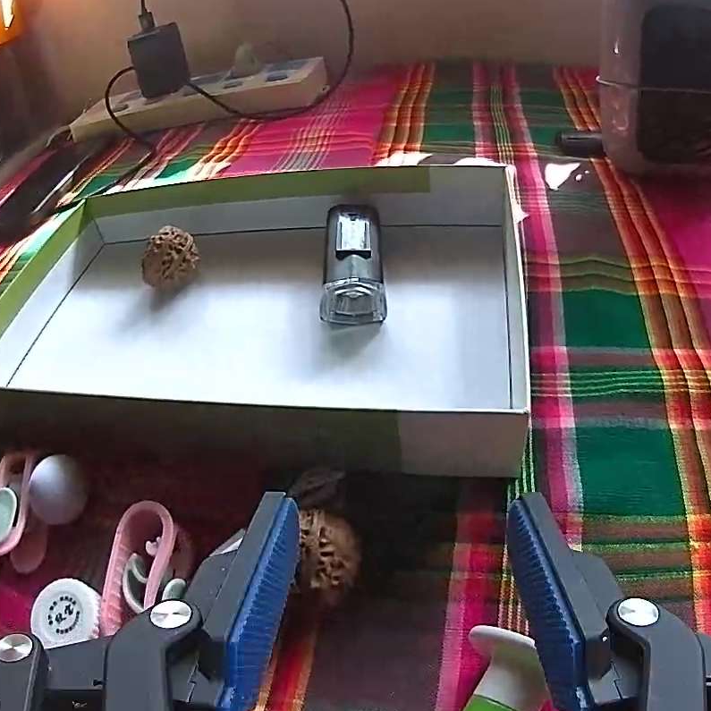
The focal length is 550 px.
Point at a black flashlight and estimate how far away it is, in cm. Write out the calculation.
Pixel: (353, 262)
Edges: (325, 265), (381, 265)
Apparent size = 381 - 325 = 56 px
Actual size ≈ 2.3 cm
Depth = focal length × actual size / apparent size = 550 × 2.3 / 56 = 22.6 cm
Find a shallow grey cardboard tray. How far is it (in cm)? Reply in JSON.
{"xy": [259, 414], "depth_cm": 16.1}
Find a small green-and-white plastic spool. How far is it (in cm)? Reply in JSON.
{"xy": [485, 709], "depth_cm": 10.8}
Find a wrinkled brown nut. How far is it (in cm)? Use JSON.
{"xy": [170, 255], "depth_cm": 24.2}
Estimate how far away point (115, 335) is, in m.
0.240
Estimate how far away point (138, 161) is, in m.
0.396
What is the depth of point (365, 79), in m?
0.462
